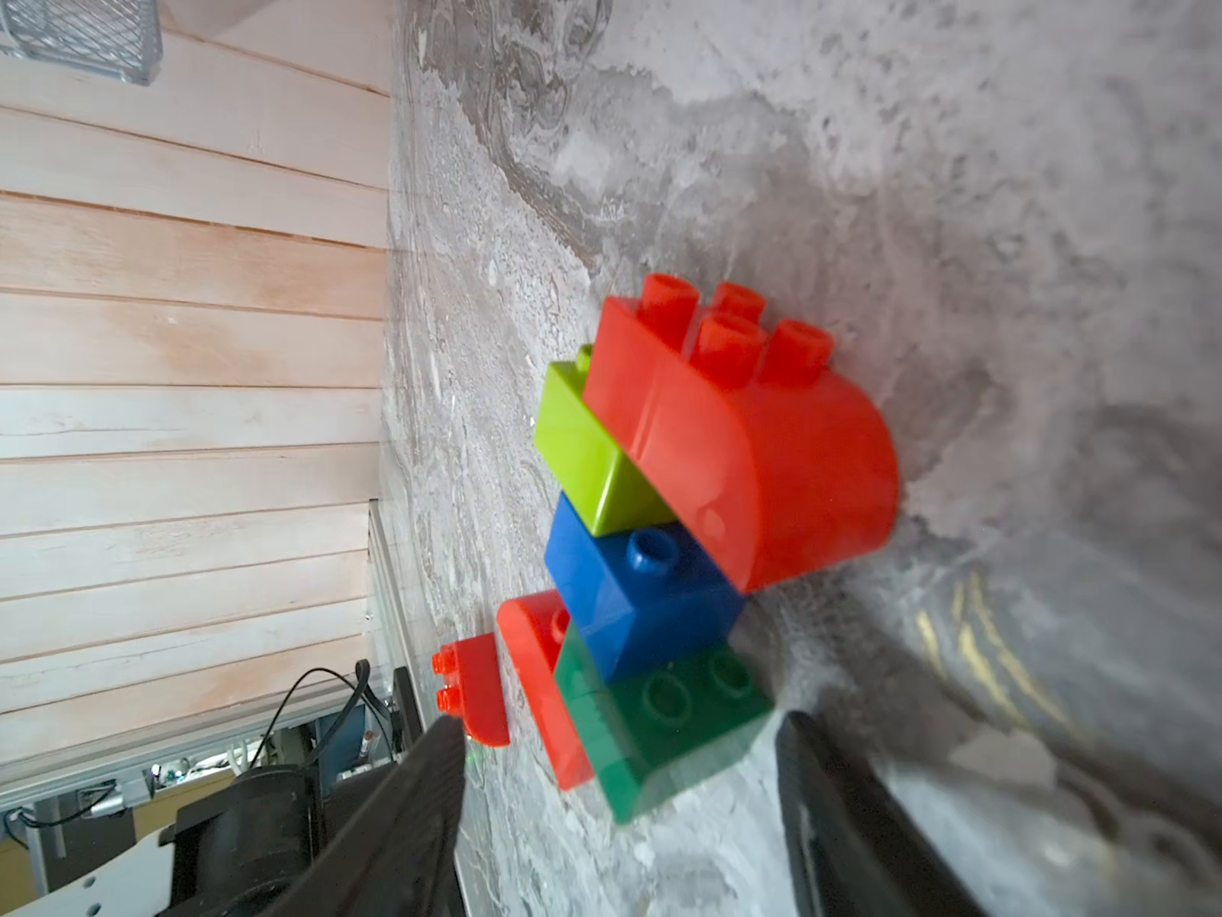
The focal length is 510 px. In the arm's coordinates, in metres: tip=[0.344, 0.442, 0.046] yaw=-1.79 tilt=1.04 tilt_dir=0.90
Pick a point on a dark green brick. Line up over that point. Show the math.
Dark green brick: at (671, 706)
Spot straight below the gripper: (628, 744)
Error right in the image ~ 0.006 m
Error up in the image ~ 0.009 m
Image right, in the arm's axes = (cos(yaw), sin(yaw)) = (cos(-1.79), sin(-1.79)) = (-0.217, -0.976)
Image up, in the arm's axes = (-sin(yaw), cos(yaw)) = (0.976, -0.217)
Move = error right * image right + error up * image up = 0.006 * (-0.217, -0.976) + 0.009 * (0.976, -0.217) = (0.007, -0.008) m
Goal = tip + move = (0.344, 0.442) + (0.007, -0.008) = (0.351, 0.434) m
Distance to move = sqrt(0.007**2 + (-0.008)**2) = 0.011 m
Lined up before moving (within 0.02 m)? 0.011 < 0.02, so yes
